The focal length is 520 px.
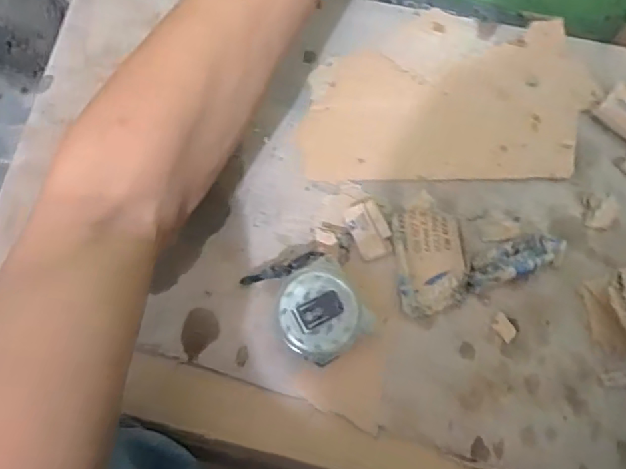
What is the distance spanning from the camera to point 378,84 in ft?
1.401

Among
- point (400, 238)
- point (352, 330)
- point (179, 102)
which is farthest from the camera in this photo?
point (400, 238)

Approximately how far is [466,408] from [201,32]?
11.98 inches

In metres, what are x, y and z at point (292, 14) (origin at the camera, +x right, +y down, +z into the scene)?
(-0.013, -0.138, 0.331)

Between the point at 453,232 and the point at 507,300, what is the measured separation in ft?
0.212

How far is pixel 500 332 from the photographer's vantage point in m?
0.386

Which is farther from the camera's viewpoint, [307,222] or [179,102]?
[307,222]

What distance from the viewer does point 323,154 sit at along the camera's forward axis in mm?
416

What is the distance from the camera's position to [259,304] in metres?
0.387

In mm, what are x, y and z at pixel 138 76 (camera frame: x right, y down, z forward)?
(-97, -88, 293)

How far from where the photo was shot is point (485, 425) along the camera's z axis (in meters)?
0.372

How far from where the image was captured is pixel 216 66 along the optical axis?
0.307m

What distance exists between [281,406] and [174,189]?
174mm

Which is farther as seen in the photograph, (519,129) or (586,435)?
(519,129)

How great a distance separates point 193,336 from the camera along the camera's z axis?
0.383 metres

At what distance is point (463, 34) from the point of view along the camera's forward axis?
17.47 inches

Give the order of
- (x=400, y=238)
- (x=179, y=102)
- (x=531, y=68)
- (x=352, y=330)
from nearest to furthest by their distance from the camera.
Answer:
1. (x=179, y=102)
2. (x=352, y=330)
3. (x=400, y=238)
4. (x=531, y=68)

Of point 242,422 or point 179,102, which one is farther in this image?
point 242,422

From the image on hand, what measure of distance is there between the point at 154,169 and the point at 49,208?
0.057 meters

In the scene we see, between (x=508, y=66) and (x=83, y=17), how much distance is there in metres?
0.362

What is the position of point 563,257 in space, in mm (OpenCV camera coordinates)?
(189, 17, 396)

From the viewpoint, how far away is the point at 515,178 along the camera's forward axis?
16.22 inches

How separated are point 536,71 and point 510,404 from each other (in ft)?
0.877
